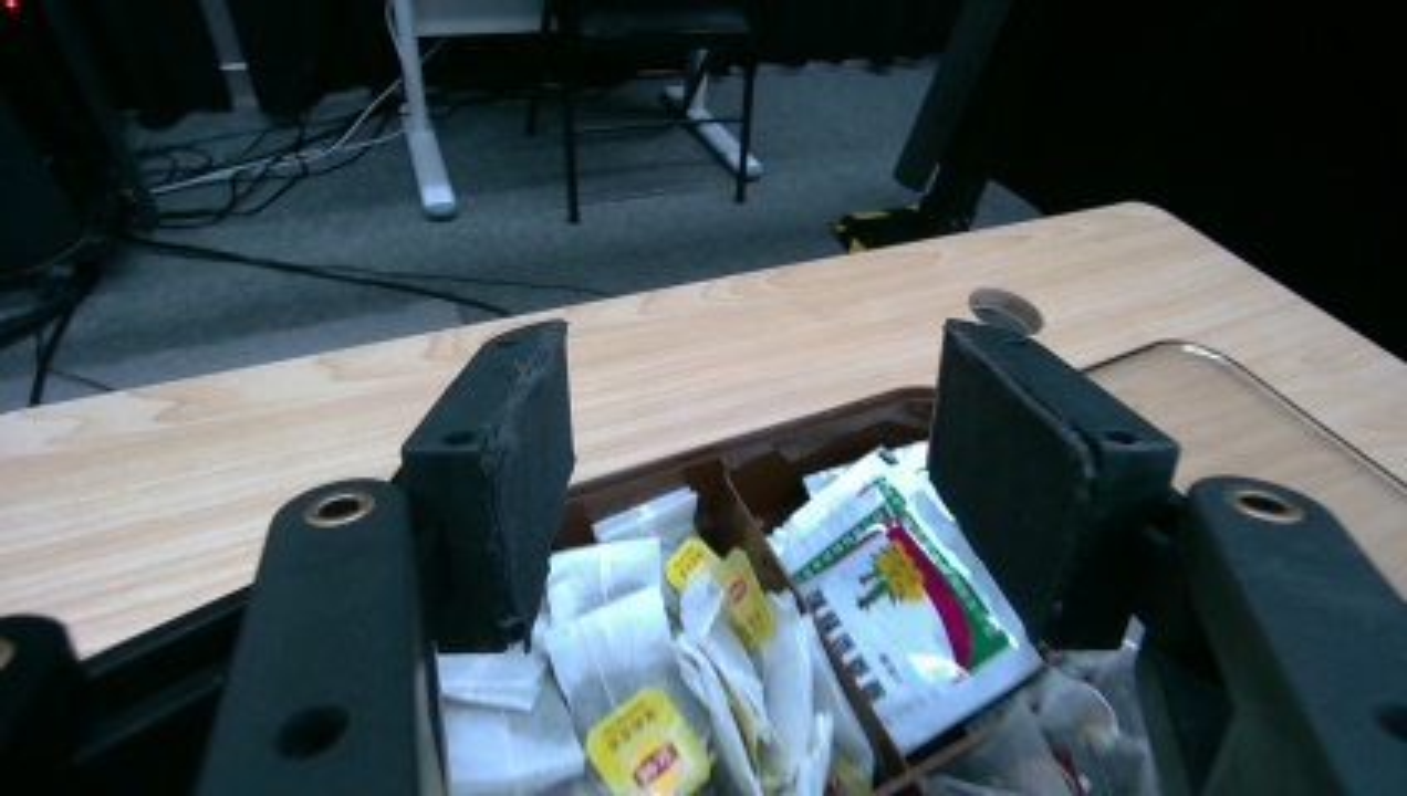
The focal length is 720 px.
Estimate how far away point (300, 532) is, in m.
0.068
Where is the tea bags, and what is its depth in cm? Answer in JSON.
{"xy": [642, 698], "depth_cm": 21.8}
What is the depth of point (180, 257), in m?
1.425
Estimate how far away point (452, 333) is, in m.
0.394
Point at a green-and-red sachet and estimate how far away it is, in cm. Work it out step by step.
Location: (897, 598)
Endpoints: (837, 476), (970, 713)
Size in pixels = √((970 - 837)² + (713 - 476)²) = 272 px
True size ≈ 10.3 cm
Depth = focal length × true size / size in pixels = 720 × 10.3 / 272 = 27.3 cm
